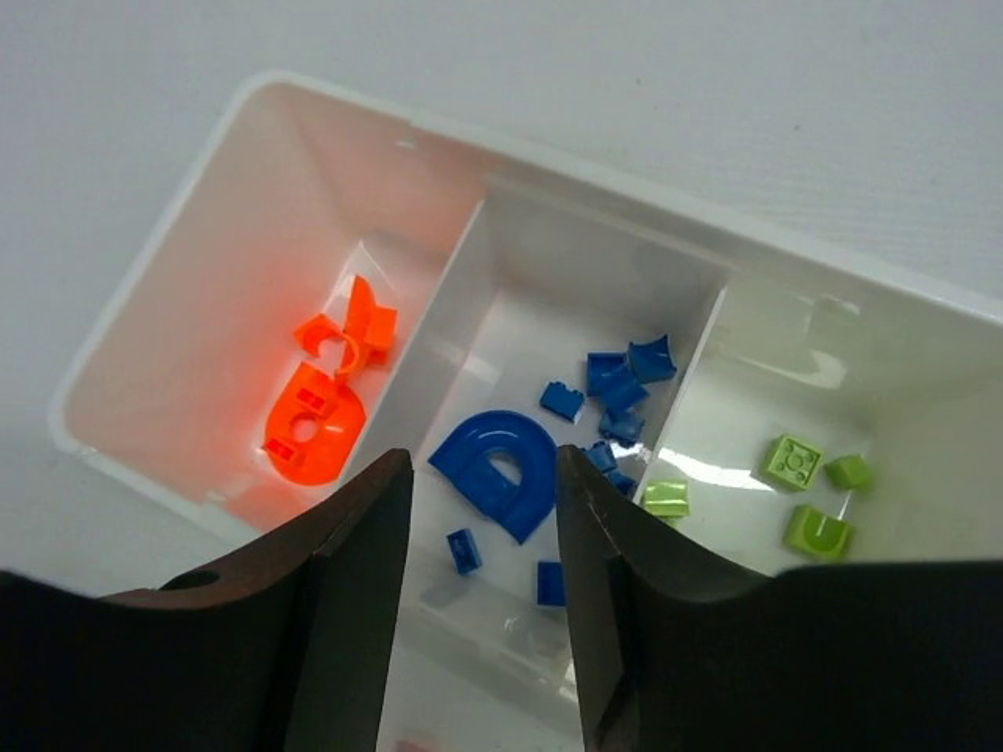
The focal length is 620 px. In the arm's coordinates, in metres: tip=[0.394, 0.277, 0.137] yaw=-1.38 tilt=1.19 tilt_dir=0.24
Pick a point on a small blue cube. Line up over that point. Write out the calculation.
Small blue cube: at (461, 541)
Where the gripper would land: (526, 505)
Error right in the picture ≈ -0.027 m
Error up in the picture ≈ -0.012 m
Picture right, in the arm's axes = (cos(yaw), sin(yaw)) = (cos(-1.38), sin(-1.38)) = (0.190, -0.982)
Picture up, in the arm's axes = (-sin(yaw), cos(yaw)) = (0.982, 0.190)
Move = error right · picture right + error up · picture up = -0.027 · (0.190, -0.982) + (-0.012) · (0.982, 0.190) = (-0.017, 0.024) m
Target = tip + move = (0.394, 0.277) + (-0.017, 0.024) = (0.377, 0.301) m
Distance to move = √((-0.017)² + 0.024²) = 0.029 m
Already lined up (within 0.02 m)? 0.029 ≥ 0.02, so no
